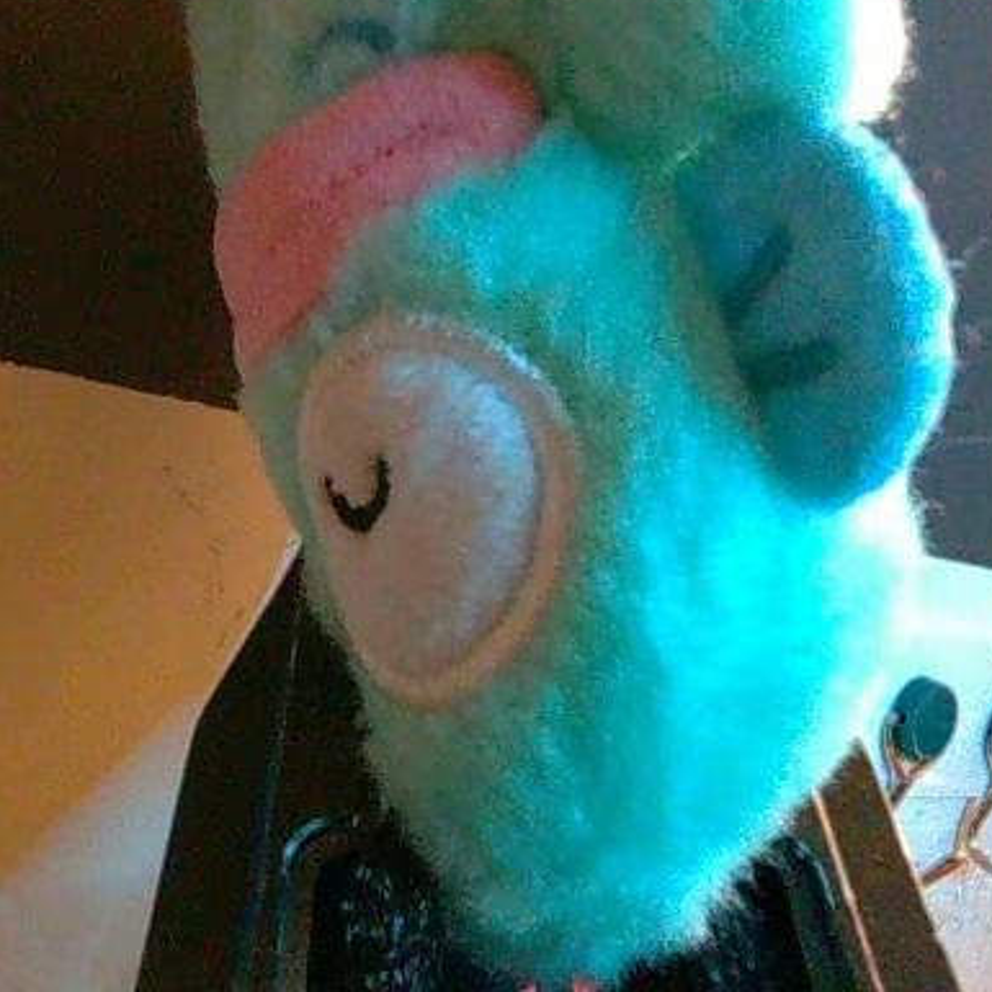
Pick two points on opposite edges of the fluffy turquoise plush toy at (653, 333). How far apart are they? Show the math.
Physical span: about 4.1 cm
Endpoints: (242, 401), (952, 285)
Apparent span = sqrt((952 - 242)^2 + (401 - 285)^2) = 719 px
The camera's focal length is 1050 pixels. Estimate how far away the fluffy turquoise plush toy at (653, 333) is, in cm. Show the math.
Distance from the camera = focal length * physical span / apparent span = 1050 * 4.1 / 719 = 6.0 cm
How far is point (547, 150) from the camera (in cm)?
6.1
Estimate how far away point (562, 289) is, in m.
0.058
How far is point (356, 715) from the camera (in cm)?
6.8
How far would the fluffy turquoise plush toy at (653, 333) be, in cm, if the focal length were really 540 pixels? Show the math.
Distance from the camera = focal length * physical span / apparent span = 540 * 4.1 / 719 = 3.1 cm
